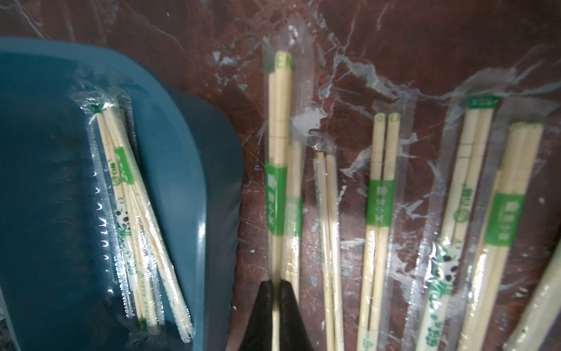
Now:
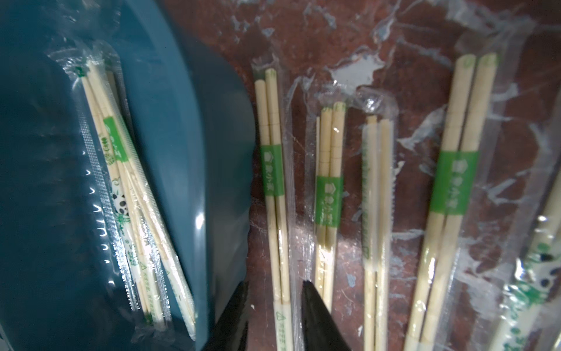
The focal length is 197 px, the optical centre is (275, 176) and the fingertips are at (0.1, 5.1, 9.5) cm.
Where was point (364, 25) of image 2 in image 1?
[311, 87]
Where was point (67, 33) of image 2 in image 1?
[85, 81]
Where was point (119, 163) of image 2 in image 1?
[125, 185]
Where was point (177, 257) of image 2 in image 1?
[172, 267]
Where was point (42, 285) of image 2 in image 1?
[45, 292]
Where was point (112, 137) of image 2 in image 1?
[121, 164]
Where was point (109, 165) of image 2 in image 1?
[115, 186]
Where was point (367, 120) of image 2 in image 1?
[317, 155]
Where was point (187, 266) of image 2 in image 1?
[181, 274]
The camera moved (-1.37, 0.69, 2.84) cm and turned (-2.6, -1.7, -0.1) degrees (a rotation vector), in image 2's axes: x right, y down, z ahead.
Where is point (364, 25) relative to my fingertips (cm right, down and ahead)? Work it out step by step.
In image 1: (311, 87)
Lens distortion: small
Corrected for the turn = (311, 87) rotated by (2.6, 1.7, 0.1) degrees = (318, 75)
Shift in y = 75 - 25 = 50 px
Pixels from centre = 75 - 176 = -101 px
Depth = (focal length × move down - pixels from centre × move ahead) / shift = (197 × 0.69 - (-101) × 2.84) / 50 = (135.93 - (-286.84)) / 50 = 422.77 / 50 = 8.5 cm
Right of the camera ≈ 3.8 cm
Down from the camera ≈ -6.0 cm
From the fingertips = (right, down, depth) - fingertips = (3.8, -6.0, 8.5) - (0.1, 5.1, 9.5) = (3.7, -11.1, -1.0) cm
Between the fingers? no
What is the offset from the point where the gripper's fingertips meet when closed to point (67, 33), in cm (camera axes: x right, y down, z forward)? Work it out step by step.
In image 1: (85, 81)
Lens distortion: small
Corrected for the turn = (85, 81) rotated by (2.6, 1.7, 0.1) degrees = (92, 72)
Shift in y = 72 - 33 = 39 px
Pixels from centre = 72 - 176 = -104 px
Depth = (focal length × move down - pixels from centre × move ahead) / shift = (197 × 0.69 - (-104) × 2.84) / 39 = (135.93 - (-295.36)) / 39 = 431.29 / 39 = 11.1 cm
Right of the camera ≈ -11.7 cm
Down from the camera ≈ -7.5 cm
From the fingertips = (right, down, depth) - fingertips = (-11.7, -7.5, 11.1) - (0.1, 5.1, 9.5) = (-11.8, -12.6, 1.6) cm
Between the fingers? no
